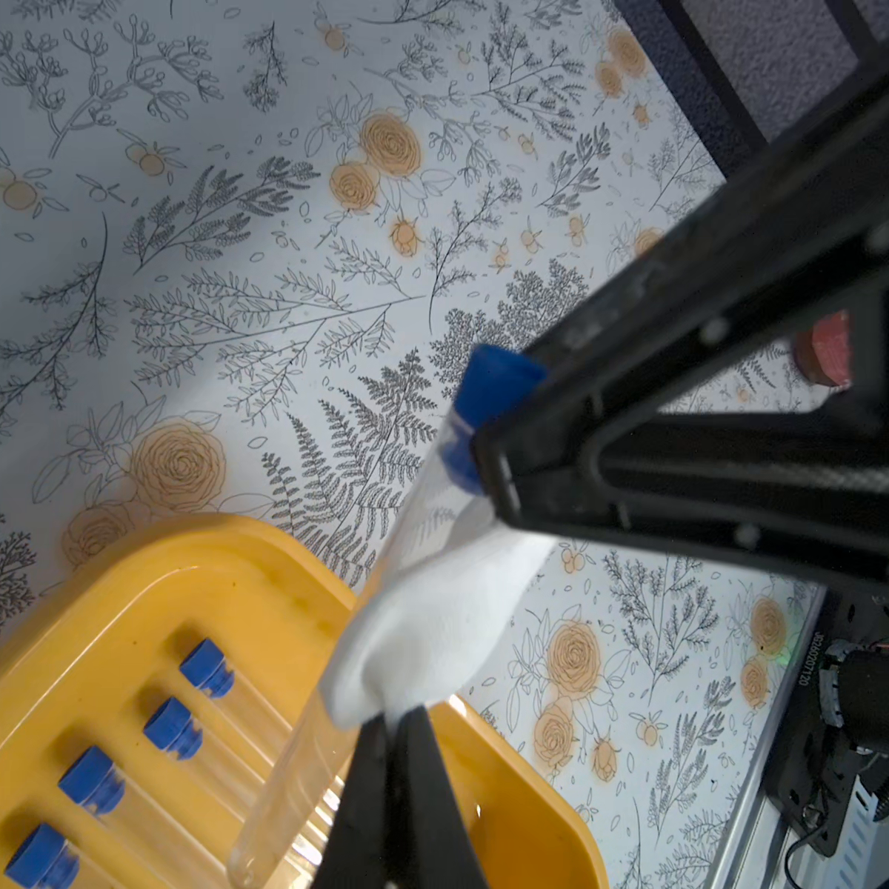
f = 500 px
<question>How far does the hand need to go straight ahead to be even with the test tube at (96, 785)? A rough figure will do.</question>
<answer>The test tube at (96, 785) is 4 centimeters ahead.</answer>
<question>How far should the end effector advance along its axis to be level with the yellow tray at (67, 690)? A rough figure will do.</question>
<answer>Roughly 7 centimeters ahead of the tips.</answer>
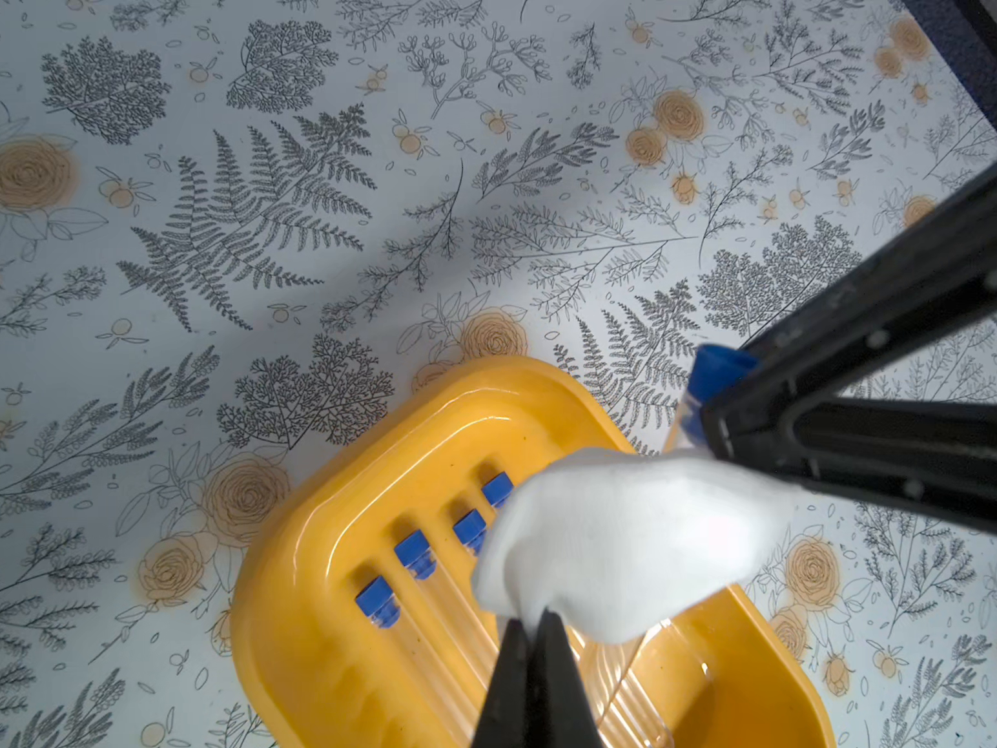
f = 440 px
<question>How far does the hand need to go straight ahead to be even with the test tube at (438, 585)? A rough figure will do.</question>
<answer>The test tube at (438, 585) is 9 centimeters ahead.</answer>
